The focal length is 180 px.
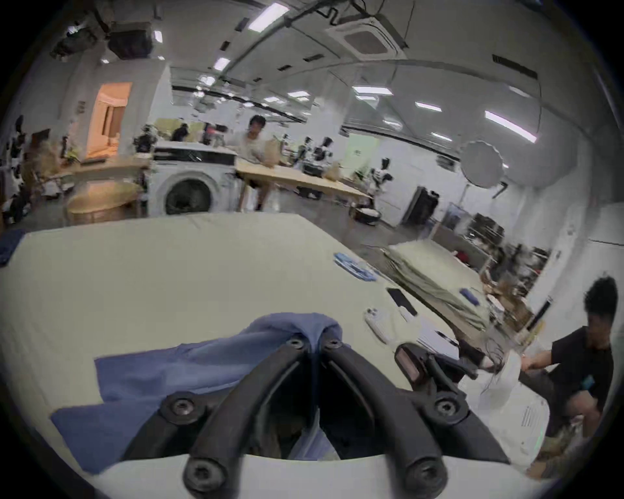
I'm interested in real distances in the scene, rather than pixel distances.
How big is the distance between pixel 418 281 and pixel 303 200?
326.2 centimetres

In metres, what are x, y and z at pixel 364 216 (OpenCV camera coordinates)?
(1.102, -0.710, 3.752)

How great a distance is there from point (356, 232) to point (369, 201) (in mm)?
1219

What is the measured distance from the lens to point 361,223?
3.86m

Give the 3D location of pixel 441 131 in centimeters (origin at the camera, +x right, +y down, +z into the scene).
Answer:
(358.3, -330.4, 361.0)

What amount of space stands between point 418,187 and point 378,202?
136.0 centimetres

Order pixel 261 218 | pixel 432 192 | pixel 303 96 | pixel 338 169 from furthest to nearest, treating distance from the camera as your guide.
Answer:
pixel 303 96 → pixel 432 192 → pixel 338 169 → pixel 261 218

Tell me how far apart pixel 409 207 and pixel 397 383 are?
193.45 inches

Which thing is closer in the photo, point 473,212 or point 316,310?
point 316,310

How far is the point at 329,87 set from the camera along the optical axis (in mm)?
4733

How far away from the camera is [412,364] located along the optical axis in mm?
155

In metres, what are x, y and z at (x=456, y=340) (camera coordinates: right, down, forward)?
(0.572, 0.361, 0.532)

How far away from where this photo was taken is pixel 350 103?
5.42 metres

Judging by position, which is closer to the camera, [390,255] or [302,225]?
[302,225]

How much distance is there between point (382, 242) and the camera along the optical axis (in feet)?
10.55

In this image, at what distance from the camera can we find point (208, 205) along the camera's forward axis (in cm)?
116.5

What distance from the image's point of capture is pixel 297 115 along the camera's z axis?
19.799 feet

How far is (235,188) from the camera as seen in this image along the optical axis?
1.24 m

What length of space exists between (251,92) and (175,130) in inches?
130.80

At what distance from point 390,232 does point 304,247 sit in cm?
377.1

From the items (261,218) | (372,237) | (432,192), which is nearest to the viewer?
(261,218)

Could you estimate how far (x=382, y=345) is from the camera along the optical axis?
449 mm

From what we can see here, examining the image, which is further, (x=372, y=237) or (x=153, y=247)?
(x=372, y=237)
